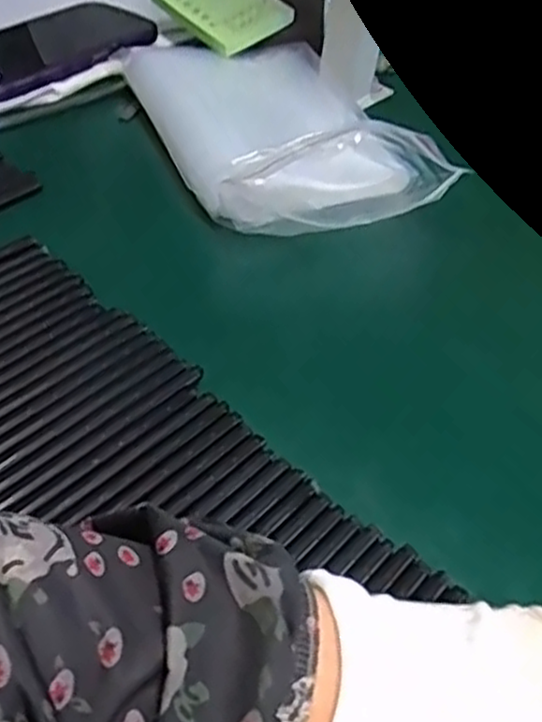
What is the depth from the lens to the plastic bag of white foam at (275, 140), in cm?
49.0
